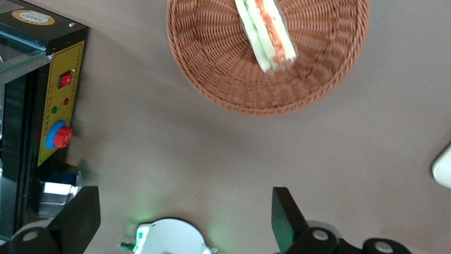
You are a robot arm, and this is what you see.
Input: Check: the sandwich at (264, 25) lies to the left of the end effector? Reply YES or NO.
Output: NO.
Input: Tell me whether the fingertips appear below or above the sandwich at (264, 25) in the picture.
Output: Below.
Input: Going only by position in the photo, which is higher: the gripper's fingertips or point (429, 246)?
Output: The gripper's fingertips.
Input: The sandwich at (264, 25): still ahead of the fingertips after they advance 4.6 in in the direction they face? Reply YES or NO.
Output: YES.
